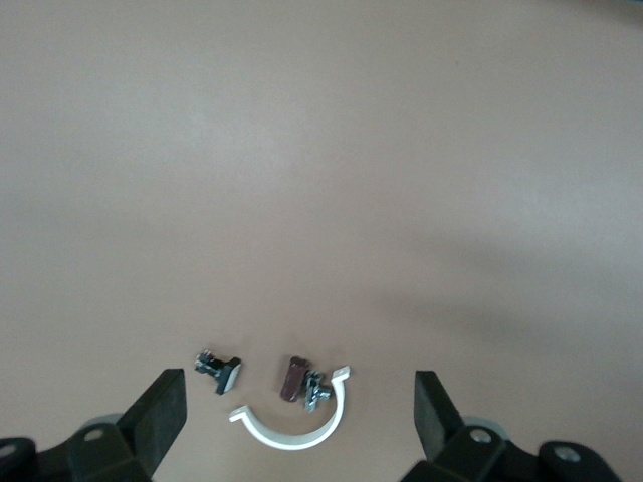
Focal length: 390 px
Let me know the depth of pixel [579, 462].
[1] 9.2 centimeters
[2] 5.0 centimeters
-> [1] 9.2 centimeters
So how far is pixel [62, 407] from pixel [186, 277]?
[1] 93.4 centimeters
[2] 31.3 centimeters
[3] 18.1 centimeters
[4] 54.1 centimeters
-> [2] 31.3 centimeters
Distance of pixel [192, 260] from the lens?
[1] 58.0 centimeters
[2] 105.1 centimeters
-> [1] 58.0 centimeters
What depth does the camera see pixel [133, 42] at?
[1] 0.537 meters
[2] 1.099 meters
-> [1] 0.537 meters
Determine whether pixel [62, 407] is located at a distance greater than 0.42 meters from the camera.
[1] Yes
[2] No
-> [1] Yes
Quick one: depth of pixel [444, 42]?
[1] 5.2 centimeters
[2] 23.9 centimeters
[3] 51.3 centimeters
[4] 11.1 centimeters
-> [3] 51.3 centimeters
